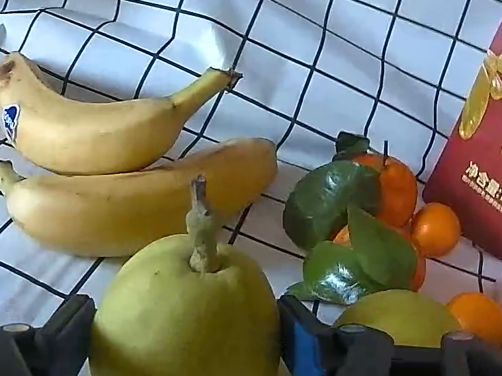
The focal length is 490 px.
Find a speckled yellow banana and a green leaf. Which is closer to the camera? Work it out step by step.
Speckled yellow banana: pixel (82, 215), depth ≈ 19.5 cm
Green leaf: pixel (317, 203), depth ≈ 23.0 cm
Comparison: 19.5 < 23.0
Answer: speckled yellow banana
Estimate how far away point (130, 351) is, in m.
0.11
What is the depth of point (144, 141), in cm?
21.0
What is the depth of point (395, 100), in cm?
30.3
